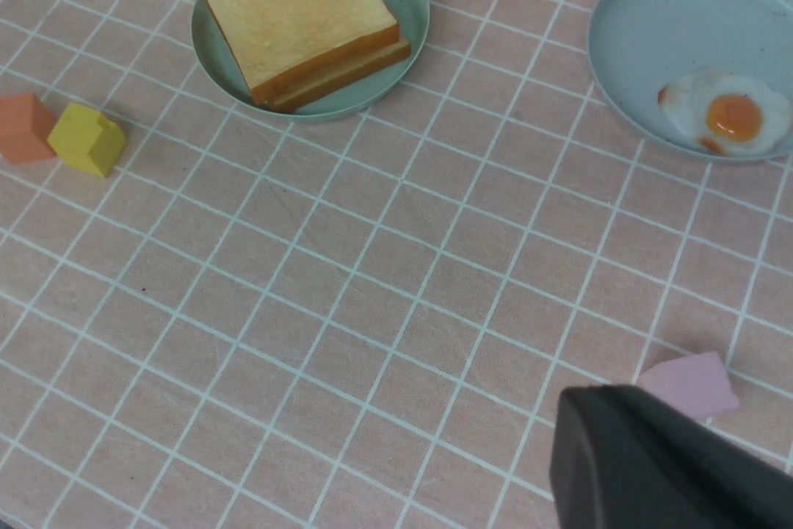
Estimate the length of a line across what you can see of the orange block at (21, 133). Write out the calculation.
True size ≈ 4.9 cm
Edges: (16, 95), (25, 161)
Apparent size = √((25 − 16)² + (161 − 95)²) = 67 px
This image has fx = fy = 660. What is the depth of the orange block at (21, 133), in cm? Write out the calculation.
Depth = focal length × true size / apparent size = 660 × 4.9 / 67 = 48.3 cm
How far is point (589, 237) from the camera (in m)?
0.461
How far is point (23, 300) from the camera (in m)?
0.473
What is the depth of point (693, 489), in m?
0.082
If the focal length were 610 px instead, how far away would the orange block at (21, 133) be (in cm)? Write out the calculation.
Depth = focal length × true size / apparent size = 610 × 4.9 / 67 = 44.6 cm
